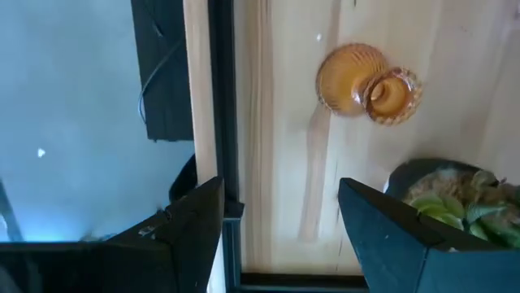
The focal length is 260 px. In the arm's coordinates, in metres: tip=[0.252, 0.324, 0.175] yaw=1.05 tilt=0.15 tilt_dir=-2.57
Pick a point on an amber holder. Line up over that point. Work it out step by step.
Amber holder: pixel (366, 81)
Where the gripper would land: (293, 122)
Gap right in the picture ≈ 0.051 m
Gap up in the picture ≈ 0.043 m
Picture right, in the arm's axes = (cos(yaw), sin(yaw)) = (cos(1.05), sin(1.05)) = (0.498, 0.867)
Picture up, in the arm's axes = (-sin(yaw), cos(yaw)) = (-0.867, 0.498)
Move = gap right × picture right + gap up × picture up = 0.051 × (0.498, 0.867) + 0.043 × (-0.867, 0.498) = (-0.012, 0.066) m
Goal = tip + move = (0.252, 0.324) + (-0.012, 0.066) = (0.240, 0.390) m
Distance to move = √((-0.012)² + 0.066²) = 0.067 m
Already lined up (within 0.02 m)? 0.067 ≥ 0.02, so no
